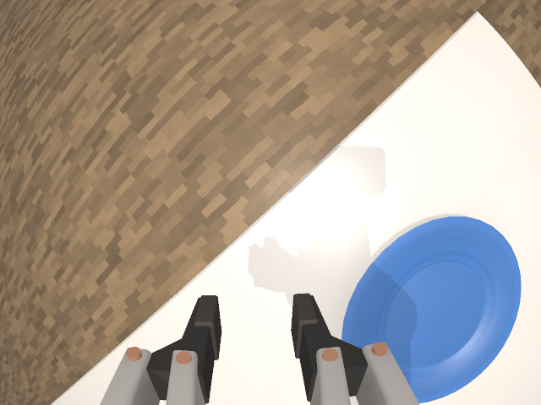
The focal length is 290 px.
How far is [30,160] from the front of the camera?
93.9 cm

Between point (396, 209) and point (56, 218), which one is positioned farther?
point (56, 218)

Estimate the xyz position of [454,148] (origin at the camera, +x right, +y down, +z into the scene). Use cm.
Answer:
(14.8, -4.3, 19.6)

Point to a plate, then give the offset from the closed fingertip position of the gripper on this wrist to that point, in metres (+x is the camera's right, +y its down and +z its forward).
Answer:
(439, 303), offset (0.143, 0.039, 0.094)

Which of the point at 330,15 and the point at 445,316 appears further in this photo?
the point at 330,15

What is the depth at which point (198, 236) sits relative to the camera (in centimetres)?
85.7

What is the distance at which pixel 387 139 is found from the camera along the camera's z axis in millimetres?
202

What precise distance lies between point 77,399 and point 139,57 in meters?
1.012

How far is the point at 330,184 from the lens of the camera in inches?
8.20

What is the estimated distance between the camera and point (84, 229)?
2.985 ft

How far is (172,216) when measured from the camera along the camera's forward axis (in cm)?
86.5

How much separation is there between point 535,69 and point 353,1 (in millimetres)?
772

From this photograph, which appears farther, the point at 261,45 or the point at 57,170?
the point at 57,170

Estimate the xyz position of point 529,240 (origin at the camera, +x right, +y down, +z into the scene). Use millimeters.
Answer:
(240, 35, 188)

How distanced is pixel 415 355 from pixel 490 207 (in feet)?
0.459

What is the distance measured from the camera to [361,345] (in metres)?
0.198

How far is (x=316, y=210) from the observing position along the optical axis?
0.689 ft

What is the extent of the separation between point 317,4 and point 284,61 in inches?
9.83
